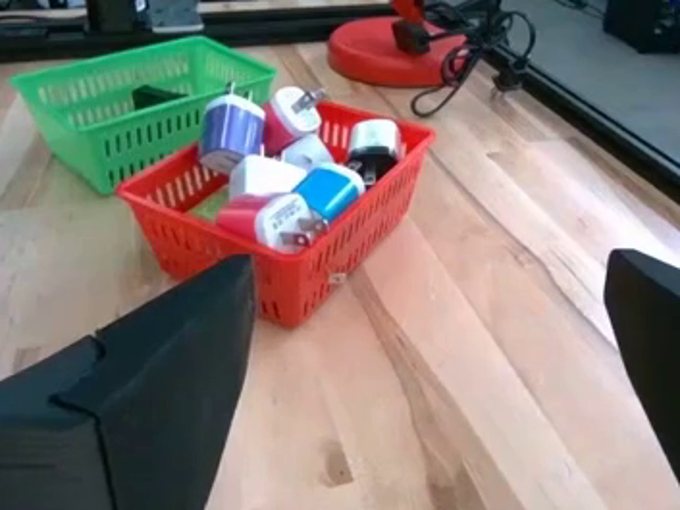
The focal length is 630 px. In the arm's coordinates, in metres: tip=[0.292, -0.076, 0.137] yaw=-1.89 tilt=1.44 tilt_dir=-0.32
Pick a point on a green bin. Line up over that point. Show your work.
Green bin: pixel (110, 137)
Where the gripper would land: below the picture
Gap right in the picture ~ -0.182 m
Gap up in the picture ~ 0.263 m
Picture right, in the arm's axes = (cos(yaw), sin(yaw)) = (cos(-1.89), sin(-1.89)) = (-0.314, -0.949)
Picture up, in the arm's axes = (-sin(yaw), cos(yaw)) = (0.949, -0.314)
Move = gap right * picture right + gap up * picture up = -0.182 * (-0.314, -0.949) + 0.263 * (0.949, -0.314) = (0.307, 0.090) m
New position = tip + move = (0.292, -0.076) + (0.307, 0.090) = (0.599, 0.014) m
Distance to move = sqrt(0.307**2 + 0.090**2) = 0.320 m
Lined up before moving (within 0.02 m)? 0.320 >= 0.02, so no
